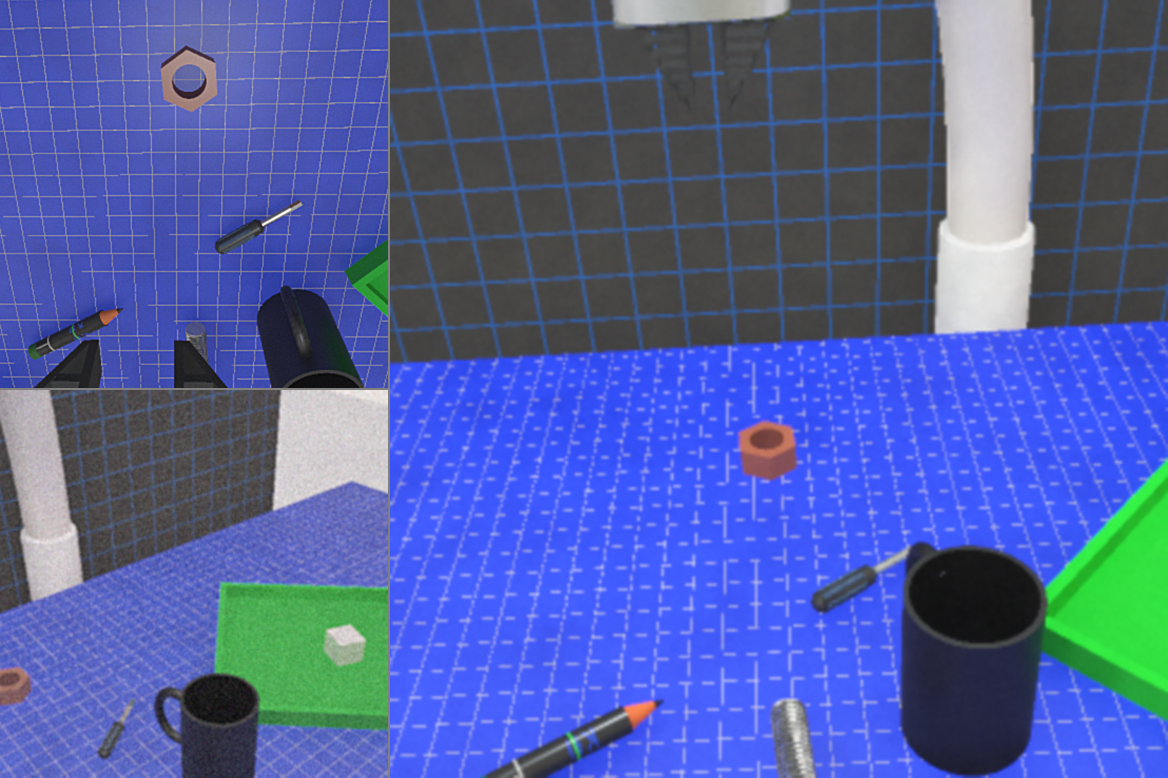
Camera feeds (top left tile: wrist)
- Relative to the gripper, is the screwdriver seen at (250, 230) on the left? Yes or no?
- no
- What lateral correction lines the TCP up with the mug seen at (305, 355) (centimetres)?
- right 11.1 centimetres
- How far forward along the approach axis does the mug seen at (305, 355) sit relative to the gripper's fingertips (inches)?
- 7.2 inches
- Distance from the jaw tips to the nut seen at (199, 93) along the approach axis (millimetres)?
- 249 millimetres
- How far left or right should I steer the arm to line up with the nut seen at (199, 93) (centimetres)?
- right 2.7 centimetres
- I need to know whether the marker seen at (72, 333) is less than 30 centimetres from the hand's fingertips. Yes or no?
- no
